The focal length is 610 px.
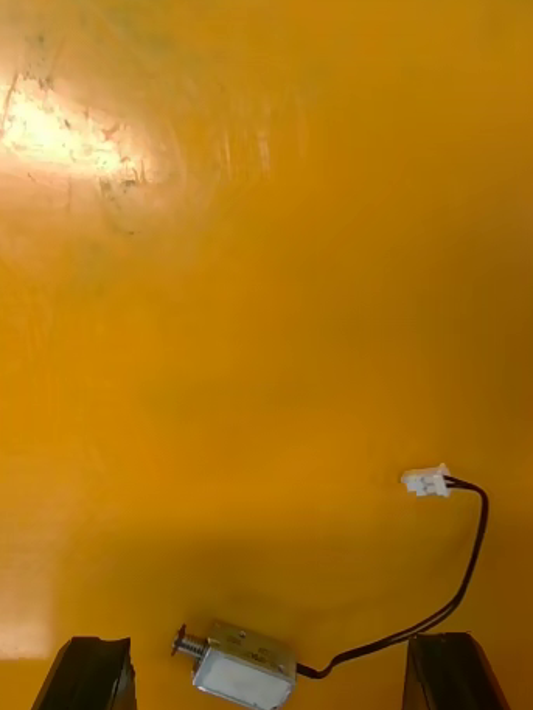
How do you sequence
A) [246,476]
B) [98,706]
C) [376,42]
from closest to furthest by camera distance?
[98,706] < [376,42] < [246,476]

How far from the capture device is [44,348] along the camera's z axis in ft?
0.386

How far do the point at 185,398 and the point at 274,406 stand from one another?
18mm

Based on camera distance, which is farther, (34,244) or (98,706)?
(34,244)

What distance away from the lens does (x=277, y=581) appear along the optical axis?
0.136 meters

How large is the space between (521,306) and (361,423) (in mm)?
40

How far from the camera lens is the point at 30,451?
12.3 cm

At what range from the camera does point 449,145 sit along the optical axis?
11.3 centimetres

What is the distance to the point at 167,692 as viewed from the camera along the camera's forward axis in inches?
5.60

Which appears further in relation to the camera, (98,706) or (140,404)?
(140,404)

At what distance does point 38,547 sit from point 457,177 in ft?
0.372

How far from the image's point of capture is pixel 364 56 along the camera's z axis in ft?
0.354

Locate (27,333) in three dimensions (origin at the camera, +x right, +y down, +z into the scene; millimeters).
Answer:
(-45, -4, 117)

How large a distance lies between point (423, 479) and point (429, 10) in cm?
8.8

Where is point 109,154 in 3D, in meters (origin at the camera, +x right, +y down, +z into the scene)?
(-0.028, -0.035, 0.109)

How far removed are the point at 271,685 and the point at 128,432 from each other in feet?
0.212

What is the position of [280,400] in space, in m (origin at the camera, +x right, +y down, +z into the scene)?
(0.003, 0.009, 0.124)

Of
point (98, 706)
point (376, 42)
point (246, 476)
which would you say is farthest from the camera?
point (246, 476)

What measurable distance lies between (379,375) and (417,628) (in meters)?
0.064

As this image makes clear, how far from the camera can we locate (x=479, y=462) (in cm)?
13.1

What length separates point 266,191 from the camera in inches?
4.44

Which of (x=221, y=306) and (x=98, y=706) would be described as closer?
(x=98, y=706)

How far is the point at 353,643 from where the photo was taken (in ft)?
0.466
